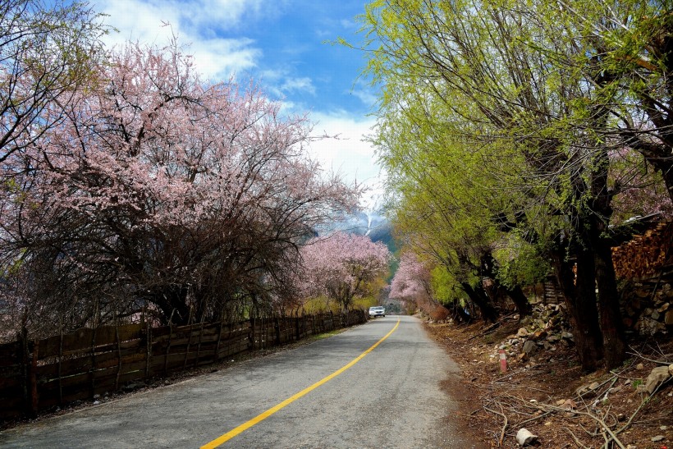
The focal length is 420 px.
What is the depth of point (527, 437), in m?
4.875
